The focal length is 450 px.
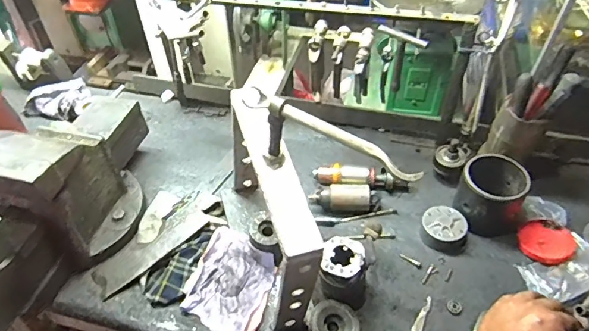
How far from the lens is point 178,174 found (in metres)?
1.010

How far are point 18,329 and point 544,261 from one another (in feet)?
3.674

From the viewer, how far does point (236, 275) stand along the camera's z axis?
787mm

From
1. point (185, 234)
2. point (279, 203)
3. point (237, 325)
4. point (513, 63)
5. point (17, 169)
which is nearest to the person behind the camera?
point (279, 203)

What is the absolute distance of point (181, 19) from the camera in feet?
2.955

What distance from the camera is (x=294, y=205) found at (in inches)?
23.25

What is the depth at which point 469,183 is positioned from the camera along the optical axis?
0.835 m

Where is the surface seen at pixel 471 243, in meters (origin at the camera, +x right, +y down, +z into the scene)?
(0.328, 0.145, 0.854)

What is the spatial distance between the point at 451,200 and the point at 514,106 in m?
0.212

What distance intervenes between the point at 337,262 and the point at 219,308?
9.02 inches

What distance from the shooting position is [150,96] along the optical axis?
3.914 ft

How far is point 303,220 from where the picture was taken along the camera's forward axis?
58.0 cm

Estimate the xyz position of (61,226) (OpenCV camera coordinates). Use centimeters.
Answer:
(-40.6, 10.6, 76.3)

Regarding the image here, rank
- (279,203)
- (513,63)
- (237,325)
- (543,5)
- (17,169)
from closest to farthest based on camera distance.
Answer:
(279,203) < (17,169) < (237,325) < (543,5) < (513,63)

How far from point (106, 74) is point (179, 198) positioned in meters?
0.743

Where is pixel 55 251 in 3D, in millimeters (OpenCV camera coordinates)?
(-427, 153, 783)

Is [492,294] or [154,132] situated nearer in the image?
[492,294]

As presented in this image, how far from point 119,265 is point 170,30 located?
1.533 ft

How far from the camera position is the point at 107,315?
2.550 feet

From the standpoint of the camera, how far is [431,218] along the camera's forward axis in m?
0.860

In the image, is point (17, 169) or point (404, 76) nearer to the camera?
point (17, 169)

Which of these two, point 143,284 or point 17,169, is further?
point 143,284

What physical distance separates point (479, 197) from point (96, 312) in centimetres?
71.0
